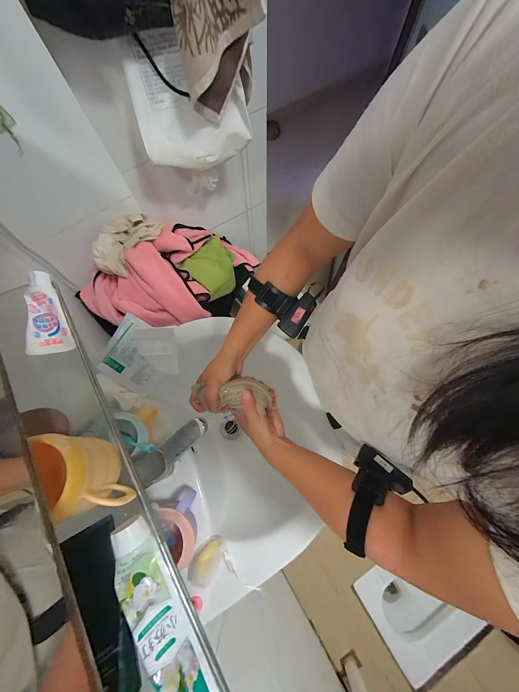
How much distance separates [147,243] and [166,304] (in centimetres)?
15.4

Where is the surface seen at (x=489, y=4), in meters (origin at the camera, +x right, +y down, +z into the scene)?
(0.129, -0.192, 0.133)

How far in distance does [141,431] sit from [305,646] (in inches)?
58.11

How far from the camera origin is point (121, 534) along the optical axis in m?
0.235

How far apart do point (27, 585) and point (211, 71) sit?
34.26 inches

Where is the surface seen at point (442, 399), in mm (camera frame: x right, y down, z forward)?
(115, 34, 149)

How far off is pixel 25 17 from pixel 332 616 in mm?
1885

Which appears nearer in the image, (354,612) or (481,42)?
(481,42)

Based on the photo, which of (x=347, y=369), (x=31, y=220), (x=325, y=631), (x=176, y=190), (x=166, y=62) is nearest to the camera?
(x=347, y=369)

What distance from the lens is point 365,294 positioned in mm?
240

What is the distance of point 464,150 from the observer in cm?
14.8

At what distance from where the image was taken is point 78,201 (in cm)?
50.6

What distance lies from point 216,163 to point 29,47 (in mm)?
330

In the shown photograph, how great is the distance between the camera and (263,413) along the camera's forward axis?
366 mm

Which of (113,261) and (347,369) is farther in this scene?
(113,261)

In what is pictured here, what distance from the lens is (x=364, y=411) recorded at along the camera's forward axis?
290 mm

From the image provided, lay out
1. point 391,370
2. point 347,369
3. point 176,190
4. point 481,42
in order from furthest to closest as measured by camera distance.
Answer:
1. point 176,190
2. point 347,369
3. point 391,370
4. point 481,42

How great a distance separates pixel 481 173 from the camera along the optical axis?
0.482 ft

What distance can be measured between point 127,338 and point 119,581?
0.424 m

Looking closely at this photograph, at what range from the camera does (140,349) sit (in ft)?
1.752

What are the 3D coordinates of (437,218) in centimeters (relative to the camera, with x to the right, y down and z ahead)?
(12.9, -9.2, 17.2)

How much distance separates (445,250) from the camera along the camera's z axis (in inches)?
6.86

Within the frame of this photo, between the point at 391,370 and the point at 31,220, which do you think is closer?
the point at 391,370
